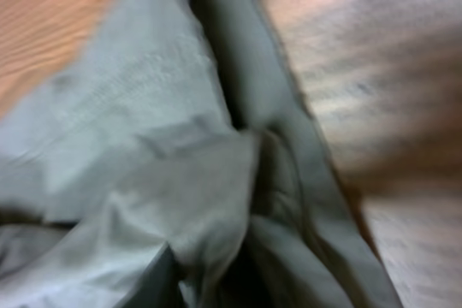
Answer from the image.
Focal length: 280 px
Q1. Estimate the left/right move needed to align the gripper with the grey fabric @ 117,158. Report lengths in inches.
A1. Left by 1.8 in.

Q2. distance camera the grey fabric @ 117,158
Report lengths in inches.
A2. 6.6 in.

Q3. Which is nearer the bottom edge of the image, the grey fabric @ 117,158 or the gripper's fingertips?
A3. The gripper's fingertips.

